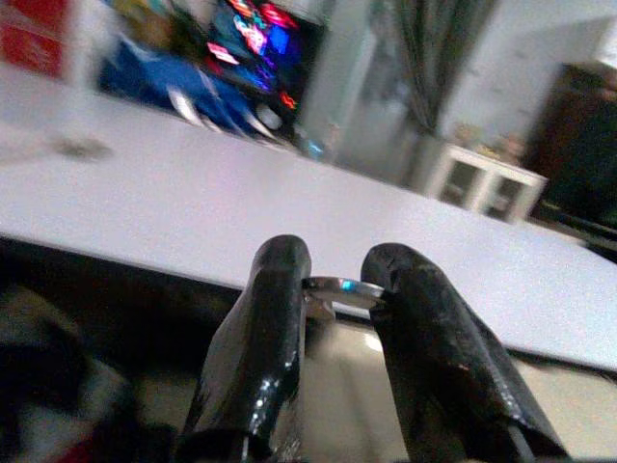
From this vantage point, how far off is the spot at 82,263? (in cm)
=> 26.5 centimeters
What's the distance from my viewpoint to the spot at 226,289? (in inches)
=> 11.2 inches
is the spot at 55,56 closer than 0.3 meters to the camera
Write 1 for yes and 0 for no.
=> 0
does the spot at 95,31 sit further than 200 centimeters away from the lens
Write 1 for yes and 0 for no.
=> 0
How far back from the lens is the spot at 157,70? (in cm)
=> 94.9 centimeters
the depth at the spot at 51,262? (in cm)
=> 26.0 centimeters
